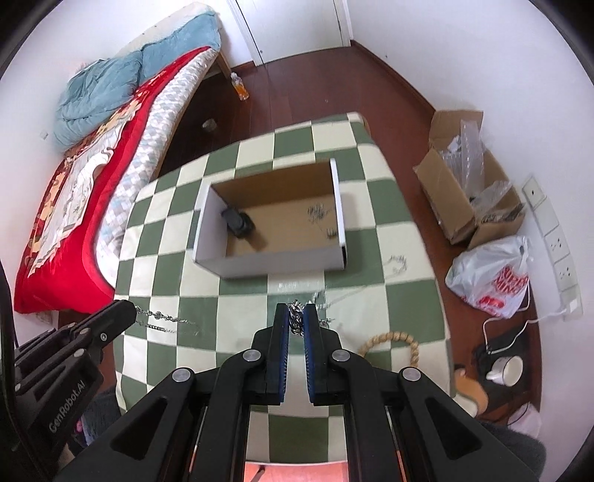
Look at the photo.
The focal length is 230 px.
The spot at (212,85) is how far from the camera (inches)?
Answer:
64.7
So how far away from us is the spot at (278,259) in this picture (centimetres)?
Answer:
25.0
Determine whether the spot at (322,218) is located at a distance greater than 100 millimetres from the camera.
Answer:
Yes.
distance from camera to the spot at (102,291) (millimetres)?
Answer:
434
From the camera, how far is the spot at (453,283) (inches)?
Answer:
22.6
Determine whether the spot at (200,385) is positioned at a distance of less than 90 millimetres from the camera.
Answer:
Yes.
